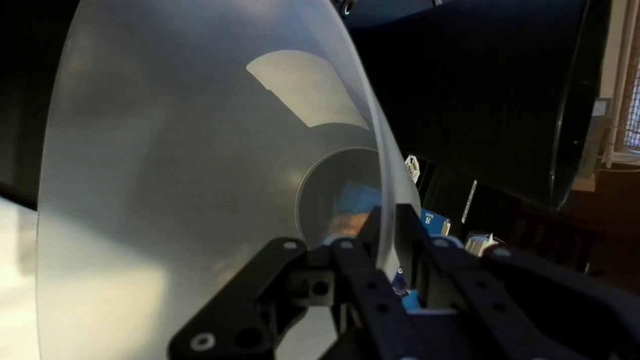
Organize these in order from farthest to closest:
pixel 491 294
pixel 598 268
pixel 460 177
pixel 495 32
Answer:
pixel 598 268 → pixel 460 177 → pixel 495 32 → pixel 491 294

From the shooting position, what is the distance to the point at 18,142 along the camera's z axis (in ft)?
0.843

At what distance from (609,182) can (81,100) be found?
121.77 inches

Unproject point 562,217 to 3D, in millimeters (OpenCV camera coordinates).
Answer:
(1837, 289, 2813)

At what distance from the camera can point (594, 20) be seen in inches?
18.01

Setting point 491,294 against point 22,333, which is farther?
point 22,333

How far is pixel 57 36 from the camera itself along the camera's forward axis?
0.864ft

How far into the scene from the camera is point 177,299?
247 mm

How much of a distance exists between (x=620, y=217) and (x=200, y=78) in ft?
10.398

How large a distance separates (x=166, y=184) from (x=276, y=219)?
7.9 cm

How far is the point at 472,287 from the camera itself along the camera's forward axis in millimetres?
95

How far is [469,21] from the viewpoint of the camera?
405mm

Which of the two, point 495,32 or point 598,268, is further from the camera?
point 598,268

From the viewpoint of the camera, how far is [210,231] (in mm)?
262

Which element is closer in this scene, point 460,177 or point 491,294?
point 491,294

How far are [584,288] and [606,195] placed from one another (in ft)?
10.166

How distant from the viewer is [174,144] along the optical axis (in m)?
0.250

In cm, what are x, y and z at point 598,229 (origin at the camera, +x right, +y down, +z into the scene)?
(200.9, 35.9, 267.7)

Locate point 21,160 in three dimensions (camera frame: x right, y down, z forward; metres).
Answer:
(-0.208, -0.013, 0.259)

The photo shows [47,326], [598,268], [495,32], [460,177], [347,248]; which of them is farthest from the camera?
[598,268]

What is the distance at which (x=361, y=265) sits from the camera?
0.112 meters

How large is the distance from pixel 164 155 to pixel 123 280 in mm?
85

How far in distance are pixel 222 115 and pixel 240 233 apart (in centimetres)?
8.4
